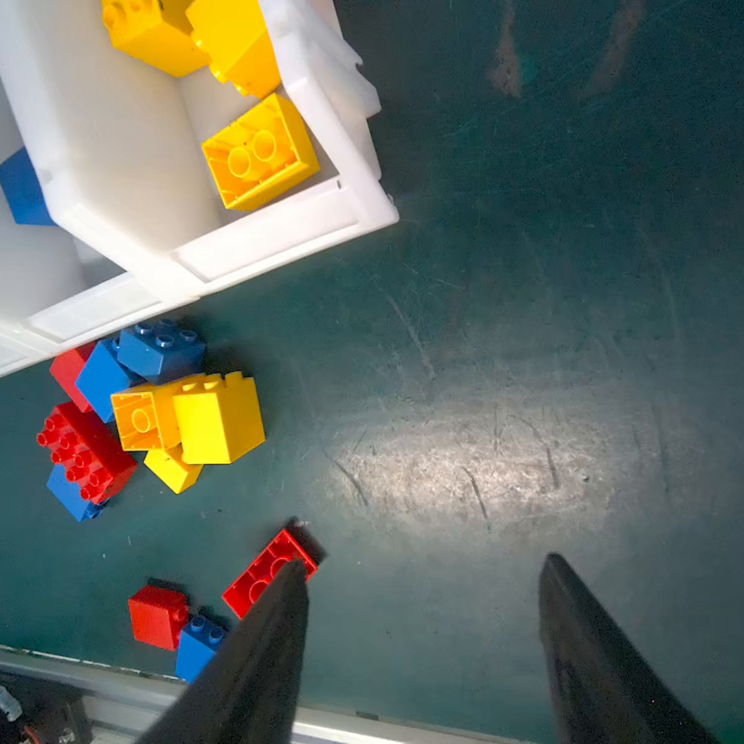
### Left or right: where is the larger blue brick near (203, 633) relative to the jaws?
From what I can see, left.

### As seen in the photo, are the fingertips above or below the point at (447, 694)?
In the photo, the fingertips are above the point at (447, 694).

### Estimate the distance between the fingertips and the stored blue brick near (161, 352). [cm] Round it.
Close to 21 cm.

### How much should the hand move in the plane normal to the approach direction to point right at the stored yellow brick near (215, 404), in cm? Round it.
Move the gripper 11 cm left and 4 cm down.

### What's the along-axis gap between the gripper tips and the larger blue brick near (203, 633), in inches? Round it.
Looks like 5 in.

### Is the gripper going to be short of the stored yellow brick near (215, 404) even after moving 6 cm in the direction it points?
Yes.

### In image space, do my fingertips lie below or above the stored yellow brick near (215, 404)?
The fingertips appear below the stored yellow brick near (215, 404) in the 2D image.

